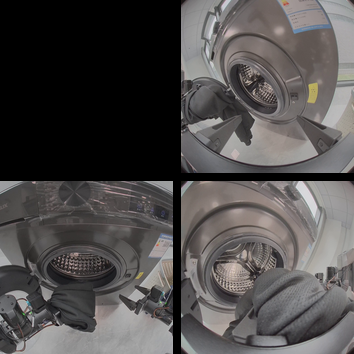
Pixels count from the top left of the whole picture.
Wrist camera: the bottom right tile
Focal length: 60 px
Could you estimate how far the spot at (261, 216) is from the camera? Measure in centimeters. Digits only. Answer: 11.5
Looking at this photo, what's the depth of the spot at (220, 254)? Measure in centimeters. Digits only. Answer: 11.0
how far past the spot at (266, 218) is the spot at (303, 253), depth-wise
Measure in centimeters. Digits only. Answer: 15.4
